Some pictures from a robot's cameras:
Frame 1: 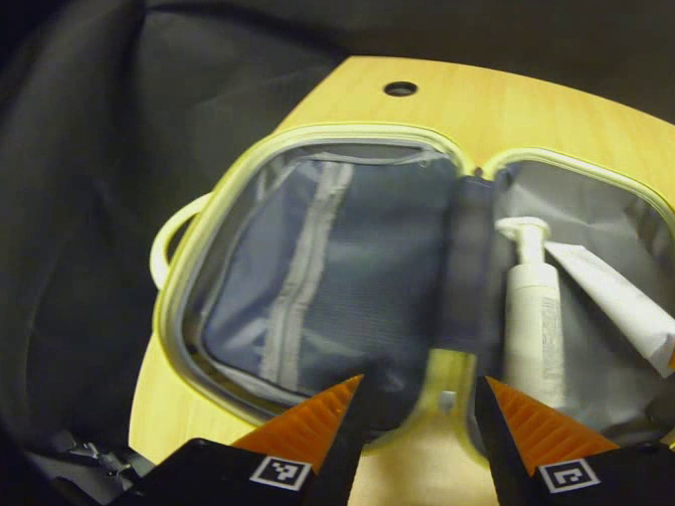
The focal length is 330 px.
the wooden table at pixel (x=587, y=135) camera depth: 36 cm
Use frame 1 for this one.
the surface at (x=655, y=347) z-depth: 13 cm
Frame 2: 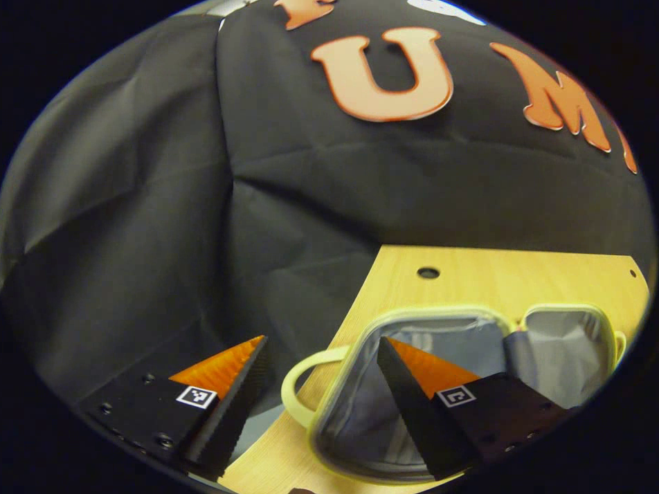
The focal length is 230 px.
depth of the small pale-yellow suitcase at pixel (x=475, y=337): 21 cm
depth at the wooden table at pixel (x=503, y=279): 32 cm
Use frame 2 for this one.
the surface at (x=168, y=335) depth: 39 cm
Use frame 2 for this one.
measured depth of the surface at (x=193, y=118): 42 cm
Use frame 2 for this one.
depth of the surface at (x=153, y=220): 38 cm
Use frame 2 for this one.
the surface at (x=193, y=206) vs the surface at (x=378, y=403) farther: The surface at (x=193, y=206)
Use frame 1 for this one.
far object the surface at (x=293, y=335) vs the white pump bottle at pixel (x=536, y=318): The surface at (x=293, y=335)
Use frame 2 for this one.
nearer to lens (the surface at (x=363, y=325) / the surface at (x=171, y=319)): The surface at (x=363, y=325)
